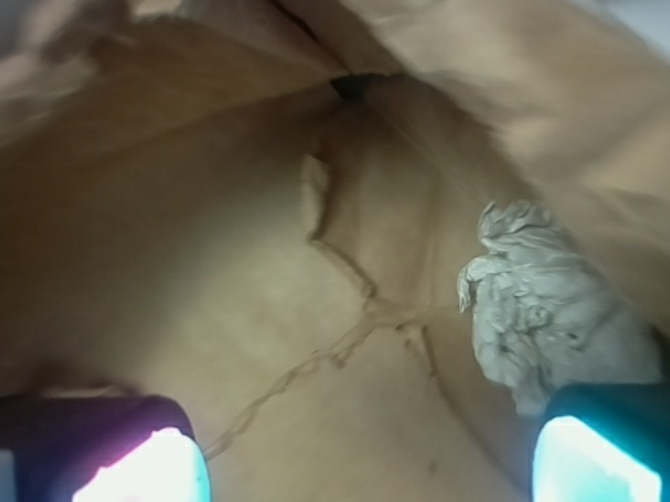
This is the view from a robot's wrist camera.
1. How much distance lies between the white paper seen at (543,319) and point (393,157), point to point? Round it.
Estimated: 8 cm.
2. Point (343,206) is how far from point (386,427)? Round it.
About 8 cm.
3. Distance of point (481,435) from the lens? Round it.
About 14 cm.
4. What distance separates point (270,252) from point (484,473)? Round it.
Approximately 11 cm.
